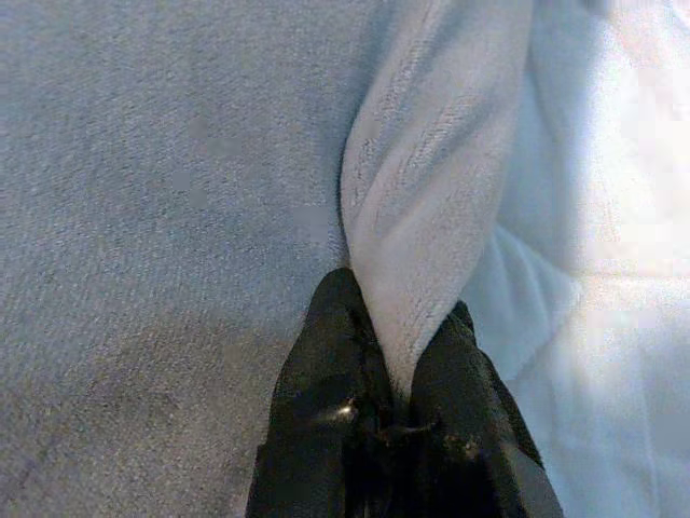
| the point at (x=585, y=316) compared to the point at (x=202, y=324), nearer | the point at (x=202, y=324) |
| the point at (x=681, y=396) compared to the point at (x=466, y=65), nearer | the point at (x=466, y=65) |
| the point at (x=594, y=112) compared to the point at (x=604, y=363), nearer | the point at (x=604, y=363) |
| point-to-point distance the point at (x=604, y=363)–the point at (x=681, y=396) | 0.02 m |
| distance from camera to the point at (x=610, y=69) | 0.15 m |
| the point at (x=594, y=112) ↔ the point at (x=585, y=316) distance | 0.07 m |
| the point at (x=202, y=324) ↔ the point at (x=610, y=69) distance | 0.15 m |
